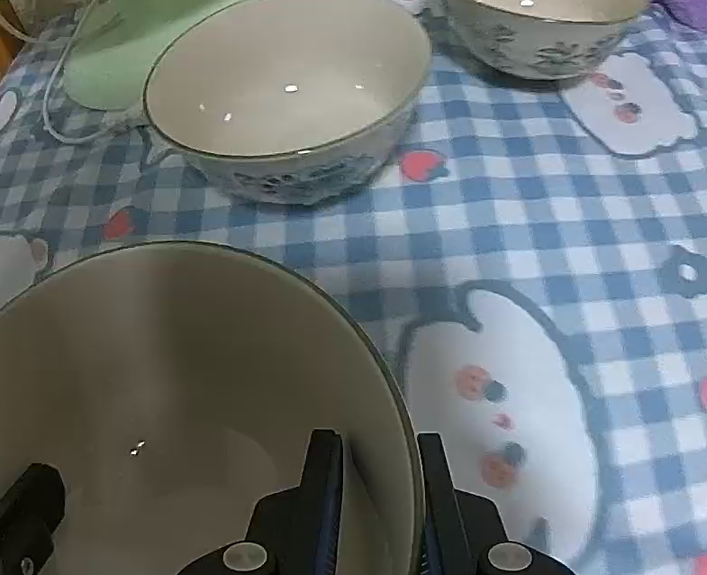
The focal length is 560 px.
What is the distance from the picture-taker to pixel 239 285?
0.132 metres

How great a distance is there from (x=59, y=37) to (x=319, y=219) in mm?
334

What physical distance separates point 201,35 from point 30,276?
0.156 m

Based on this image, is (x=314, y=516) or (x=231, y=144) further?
(x=231, y=144)

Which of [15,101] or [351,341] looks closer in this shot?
[351,341]

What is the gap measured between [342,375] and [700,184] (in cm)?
24.8

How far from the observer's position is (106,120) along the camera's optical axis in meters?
0.326

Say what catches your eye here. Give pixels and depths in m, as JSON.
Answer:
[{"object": "medium floral bowl", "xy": [285, 107], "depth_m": 0.269}]

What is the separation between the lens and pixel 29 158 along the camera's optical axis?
12.53 inches

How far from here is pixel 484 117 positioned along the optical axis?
11.53 inches

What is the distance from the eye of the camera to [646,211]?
25.3 cm

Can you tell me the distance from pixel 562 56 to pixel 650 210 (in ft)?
0.298

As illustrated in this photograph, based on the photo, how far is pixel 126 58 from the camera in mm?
331

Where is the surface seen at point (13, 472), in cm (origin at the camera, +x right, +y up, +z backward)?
(-9.8, -5.1, -13.1)

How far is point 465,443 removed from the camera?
20.3 centimetres

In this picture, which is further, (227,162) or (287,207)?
(287,207)

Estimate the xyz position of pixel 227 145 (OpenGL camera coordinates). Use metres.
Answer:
(-0.060, 0.068, -0.255)

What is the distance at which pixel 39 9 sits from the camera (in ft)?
1.392
